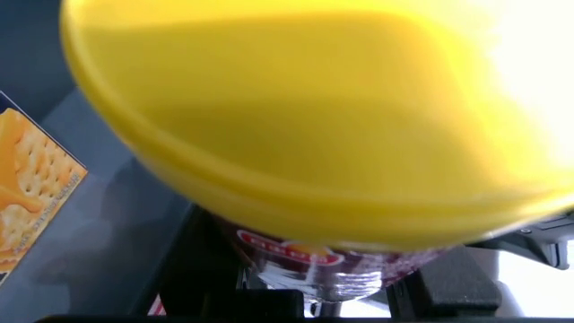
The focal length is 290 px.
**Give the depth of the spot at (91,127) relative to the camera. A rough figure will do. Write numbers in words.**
Twenty-one centimetres.

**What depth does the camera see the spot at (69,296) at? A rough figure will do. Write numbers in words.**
Sixteen centimetres.

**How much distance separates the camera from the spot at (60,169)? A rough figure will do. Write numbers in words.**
Seventeen centimetres.

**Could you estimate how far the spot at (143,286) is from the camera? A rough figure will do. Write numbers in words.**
Seventeen centimetres.

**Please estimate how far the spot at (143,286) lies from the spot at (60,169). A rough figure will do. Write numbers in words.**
Eight centimetres.

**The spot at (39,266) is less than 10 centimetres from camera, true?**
No.

